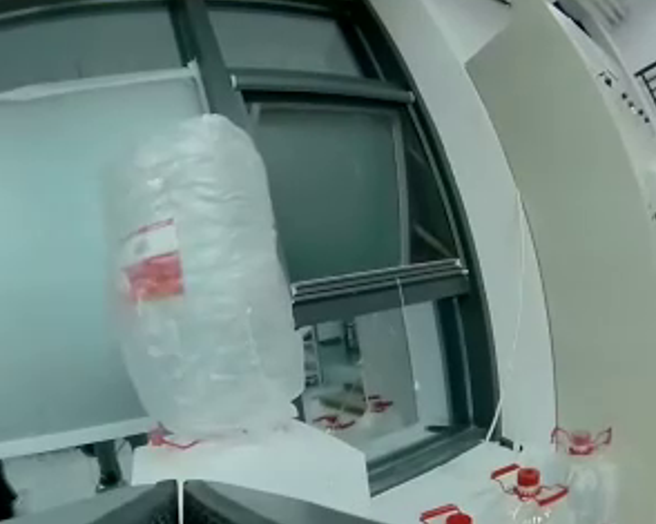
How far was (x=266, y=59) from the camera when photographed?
5.036 ft

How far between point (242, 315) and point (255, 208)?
156 mm

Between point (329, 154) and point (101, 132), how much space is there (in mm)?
900

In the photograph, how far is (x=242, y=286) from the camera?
40.6 cm

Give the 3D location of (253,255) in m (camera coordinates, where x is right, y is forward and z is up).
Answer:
(-0.094, 0.435, 0.010)

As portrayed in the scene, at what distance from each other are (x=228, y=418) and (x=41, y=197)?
0.975 metres

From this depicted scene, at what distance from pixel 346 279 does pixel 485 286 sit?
681mm

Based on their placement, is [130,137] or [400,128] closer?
[130,137]

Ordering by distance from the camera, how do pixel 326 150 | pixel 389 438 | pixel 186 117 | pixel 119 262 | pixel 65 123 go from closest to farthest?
pixel 119 262 → pixel 65 123 → pixel 186 117 → pixel 326 150 → pixel 389 438

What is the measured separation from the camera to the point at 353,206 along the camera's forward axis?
1.482 m

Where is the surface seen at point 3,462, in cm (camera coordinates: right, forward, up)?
(-94.5, 58.7, -62.8)

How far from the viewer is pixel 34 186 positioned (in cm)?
79.9

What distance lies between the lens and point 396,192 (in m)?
1.647

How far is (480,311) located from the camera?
1514mm

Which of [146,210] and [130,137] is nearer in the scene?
[146,210]

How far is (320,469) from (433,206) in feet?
4.657

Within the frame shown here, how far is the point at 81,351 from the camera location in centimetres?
76.7

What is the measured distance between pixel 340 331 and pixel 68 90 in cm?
159.3

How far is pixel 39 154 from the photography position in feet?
2.717

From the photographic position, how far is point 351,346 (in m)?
1.785

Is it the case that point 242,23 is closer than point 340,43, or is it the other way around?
point 242,23

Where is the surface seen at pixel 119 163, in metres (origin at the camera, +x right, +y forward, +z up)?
(-0.293, 0.430, 0.159)

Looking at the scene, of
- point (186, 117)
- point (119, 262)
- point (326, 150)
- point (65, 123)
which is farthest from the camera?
point (326, 150)
